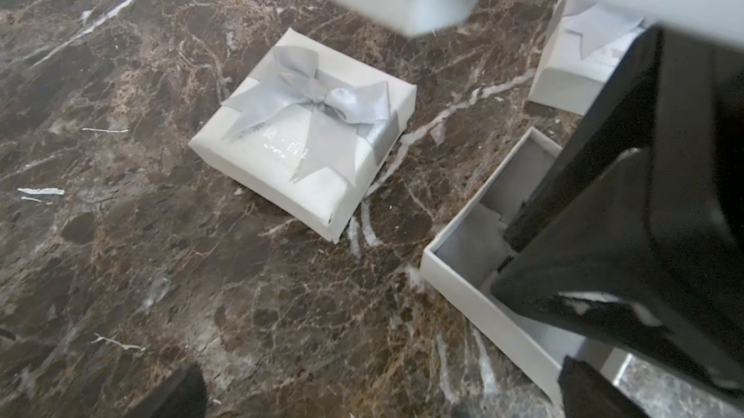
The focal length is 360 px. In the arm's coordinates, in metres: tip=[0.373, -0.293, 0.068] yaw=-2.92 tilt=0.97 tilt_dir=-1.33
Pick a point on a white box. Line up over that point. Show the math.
White box: at (254, 157)
Spot straight below the gripper: (387, 382)
Offset right in the image ≈ -0.054 m
Offset up in the image ≈ 0.078 m
Image right, in the arm's axes = (cos(yaw), sin(yaw)) = (cos(-2.92), sin(-2.92)) = (-0.976, -0.220)
Image up, in the arm's axes = (-sin(yaw), cos(yaw)) = (0.220, -0.976)
Move = offset right × image right + offset up × image up = -0.054 × (-0.976, -0.220) + 0.078 × (0.220, -0.976) = (0.070, -0.064) m
New position = tip + move = (0.373, -0.293) + (0.070, -0.064) = (0.443, -0.357) m
Distance to move = √(0.070² + (-0.064)²) = 0.095 m
Lined up to begin with (within 0.02 m)? 0.095 ≥ 0.02, so no
